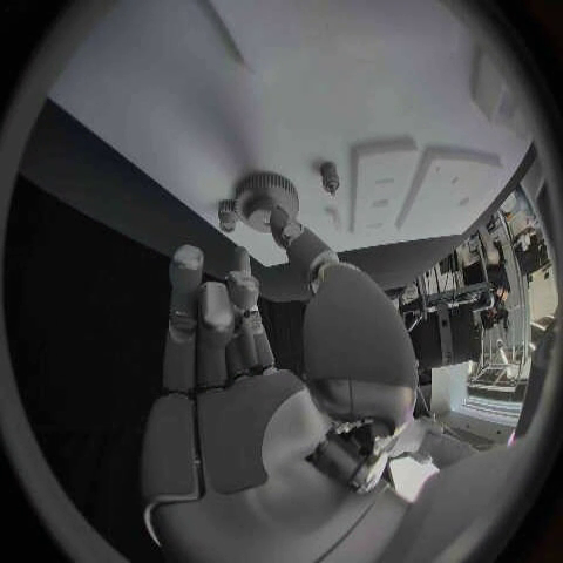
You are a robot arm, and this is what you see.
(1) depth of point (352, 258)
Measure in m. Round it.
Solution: Estimated at 0.28 m.
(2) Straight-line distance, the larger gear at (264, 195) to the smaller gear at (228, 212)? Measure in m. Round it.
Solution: Approximately 0.04 m.
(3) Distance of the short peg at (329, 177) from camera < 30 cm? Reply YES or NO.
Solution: YES
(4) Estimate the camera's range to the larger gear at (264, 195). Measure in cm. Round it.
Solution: Somewhere near 12 cm.
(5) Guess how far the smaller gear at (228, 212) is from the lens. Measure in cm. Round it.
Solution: I'd estimate 14 cm.
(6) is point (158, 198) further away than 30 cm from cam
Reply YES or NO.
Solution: NO
